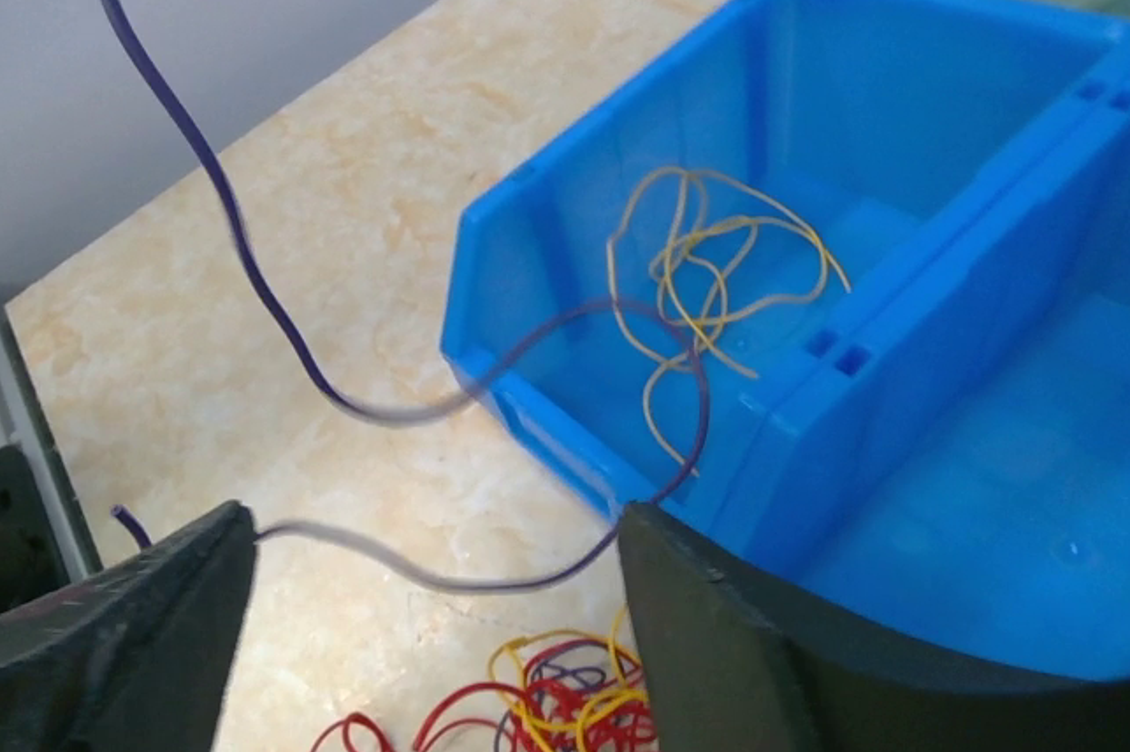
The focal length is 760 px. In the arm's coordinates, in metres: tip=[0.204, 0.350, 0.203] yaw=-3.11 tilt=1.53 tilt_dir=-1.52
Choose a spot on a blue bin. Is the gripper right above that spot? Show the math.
Blue bin: pixel (877, 97)
Where the gripper would land: (567, 718)
Offset right in the image ≈ 0.171 m
Offset up in the image ≈ 0.250 m
Image right, in the arm's axes = (cos(yaw), sin(yaw)) = (cos(-3.11), sin(-3.11)) = (-1.000, -0.032)
Image up, in the arm's axes = (-sin(yaw), cos(yaw)) = (0.032, -1.000)
Move = offset right × image right + offset up × image up = 0.171 × (-1.000, -0.032) + 0.250 × (0.032, -1.000) = (-0.163, -0.255) m
Goal = tip + move = (0.204, 0.350) + (-0.163, -0.255) = (0.041, 0.095) m
Length of the move = √((-0.163)² + (-0.255)²) = 0.303 m
Lined up (within 0.02 m)? 0.303 ≥ 0.02, so no
